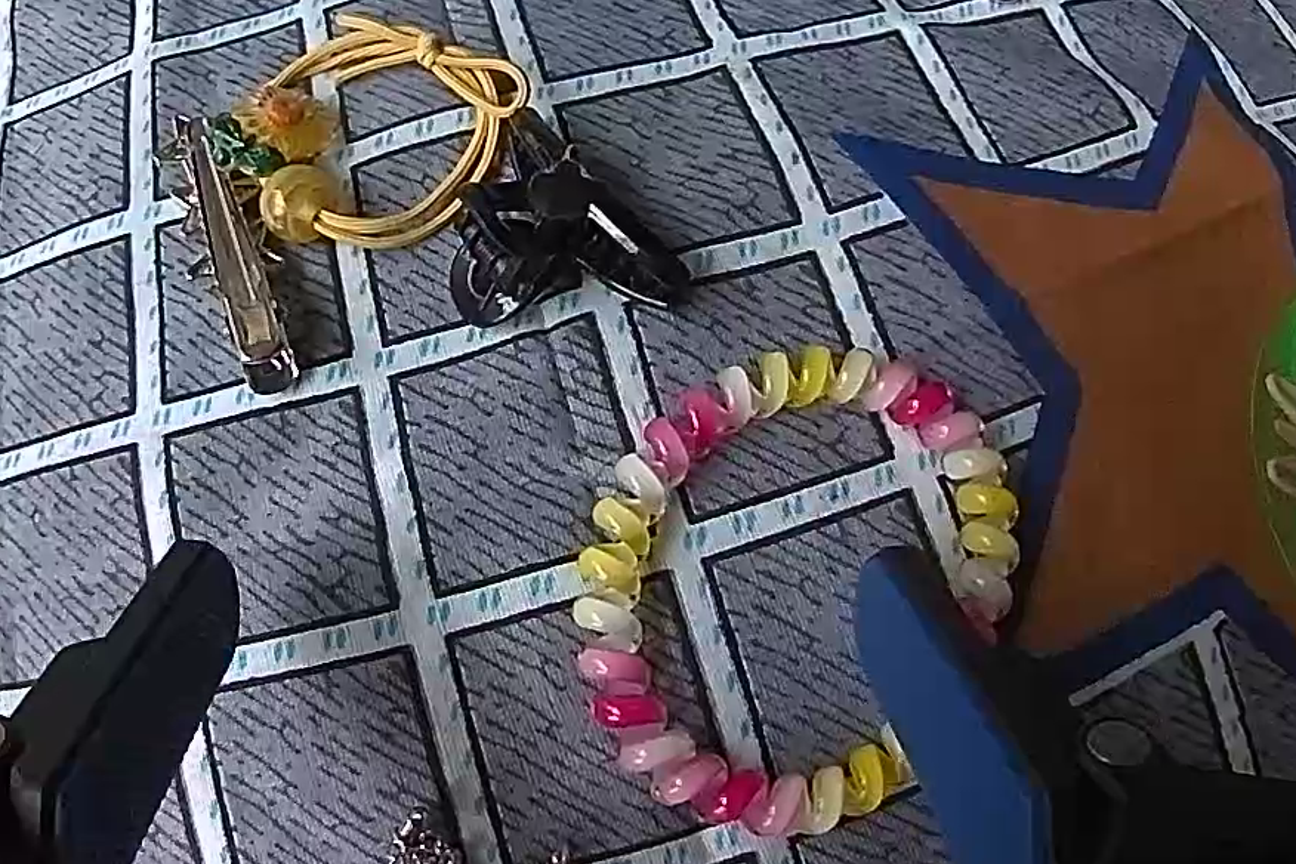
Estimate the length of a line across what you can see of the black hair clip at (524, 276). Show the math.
Real size ≈ 3.0 cm
Edges: (476, 323), (613, 191)
Size in pixels = √((613 − 476)² + (323 − 191)²) = 190 px
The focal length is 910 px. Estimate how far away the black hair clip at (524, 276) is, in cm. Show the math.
Depth = focal length × real size ÷ size in pixels = 910 × 3.0 ÷ 190 = 14.4 cm
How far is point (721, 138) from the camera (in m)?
0.160
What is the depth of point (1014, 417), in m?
0.132
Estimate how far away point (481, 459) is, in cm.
13.5
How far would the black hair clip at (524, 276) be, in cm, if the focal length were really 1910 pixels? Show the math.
Depth = focal length × real size ÷ size in pixels = 1910 × 3.0 ÷ 190 = 30.2 cm
